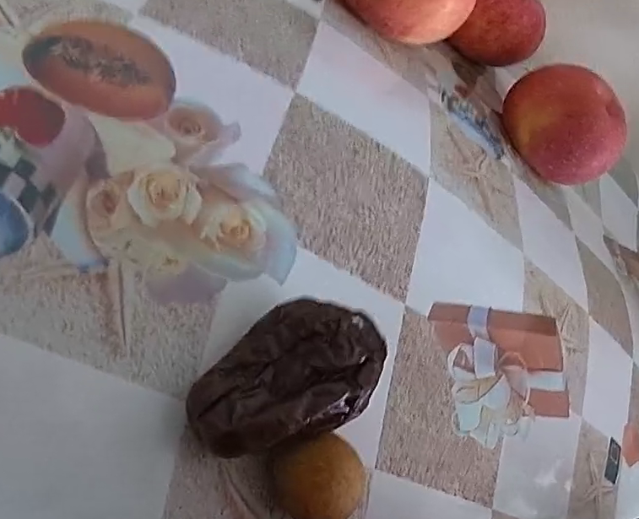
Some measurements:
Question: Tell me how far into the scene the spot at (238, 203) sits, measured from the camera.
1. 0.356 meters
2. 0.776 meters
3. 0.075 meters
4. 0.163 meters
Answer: 4

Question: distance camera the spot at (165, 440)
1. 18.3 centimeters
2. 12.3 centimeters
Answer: 2

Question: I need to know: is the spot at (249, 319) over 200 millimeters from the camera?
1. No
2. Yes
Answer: 1

